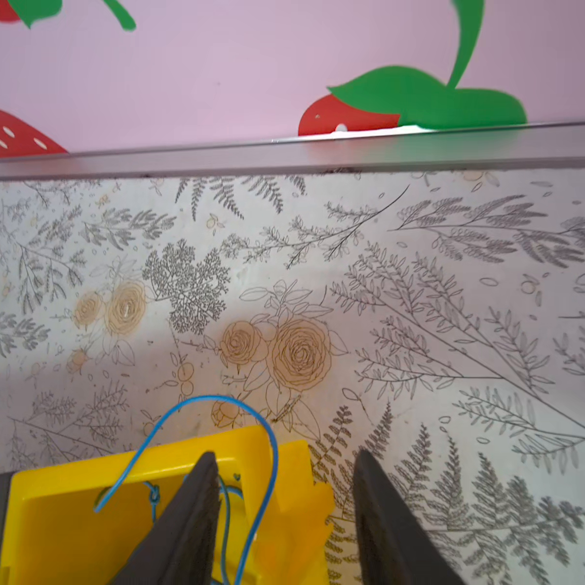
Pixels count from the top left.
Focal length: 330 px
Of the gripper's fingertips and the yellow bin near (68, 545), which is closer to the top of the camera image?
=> the gripper's fingertips
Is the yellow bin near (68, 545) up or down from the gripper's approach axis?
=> down
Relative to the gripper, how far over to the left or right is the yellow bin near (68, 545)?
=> 3.8 in left
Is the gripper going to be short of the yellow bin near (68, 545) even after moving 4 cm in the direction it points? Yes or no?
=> no
